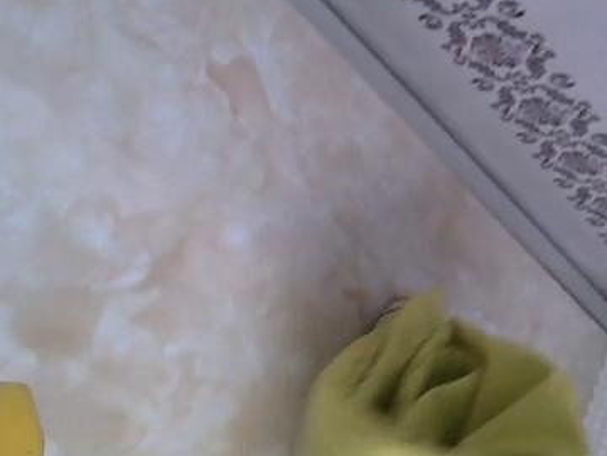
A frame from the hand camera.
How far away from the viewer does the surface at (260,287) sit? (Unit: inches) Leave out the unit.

14.8

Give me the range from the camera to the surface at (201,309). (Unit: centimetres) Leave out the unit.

35.5

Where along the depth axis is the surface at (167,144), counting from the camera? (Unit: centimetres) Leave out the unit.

33.1

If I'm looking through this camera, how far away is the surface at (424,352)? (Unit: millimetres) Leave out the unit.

380

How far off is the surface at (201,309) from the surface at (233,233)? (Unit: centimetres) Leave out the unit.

4.3

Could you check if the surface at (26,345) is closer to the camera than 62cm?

Yep

